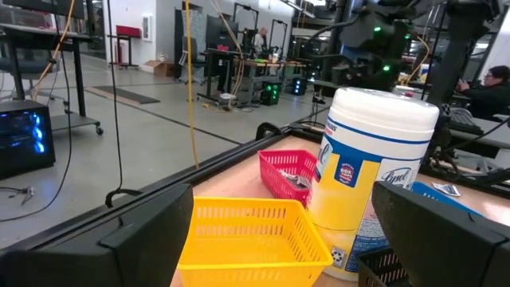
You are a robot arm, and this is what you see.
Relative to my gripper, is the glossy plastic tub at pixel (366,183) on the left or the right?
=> Right
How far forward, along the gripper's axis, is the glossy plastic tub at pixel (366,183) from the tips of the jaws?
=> 15.0 centimetres
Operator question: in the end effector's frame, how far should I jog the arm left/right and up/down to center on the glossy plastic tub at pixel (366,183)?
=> Right 10.7 centimetres, then down 7.7 centimetres
